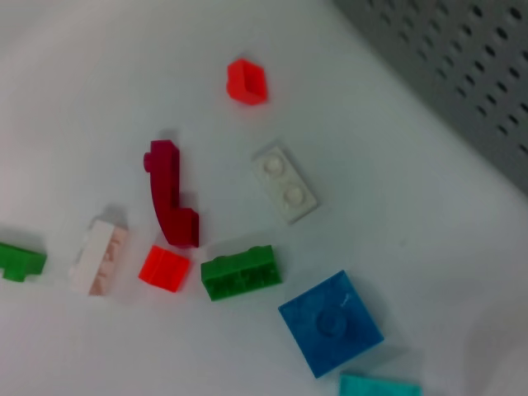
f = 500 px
Tell me the distance from the camera to the blue block located at x=328, y=321.
=> 20.3 cm
Tell me the distance from the camera to the grey perforated storage bin.
=> 16.8 cm
Verify: width of the blue block located at x=328, y=321 > 1.3 cm?
=> yes
What's the as-the-crow-flies distance from the blue block located at x=328, y=321 to the grey perforated storage bin located at x=459, y=51?
=> 11.2 cm
